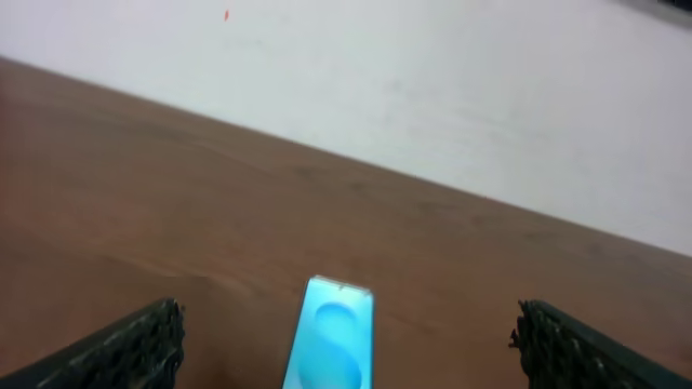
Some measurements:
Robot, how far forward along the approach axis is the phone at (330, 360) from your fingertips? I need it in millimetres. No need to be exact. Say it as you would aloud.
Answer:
One hundred twenty-five millimetres.
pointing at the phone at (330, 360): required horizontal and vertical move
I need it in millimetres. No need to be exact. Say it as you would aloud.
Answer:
Fourteen millimetres left, then one hundred seventy-three millimetres down.
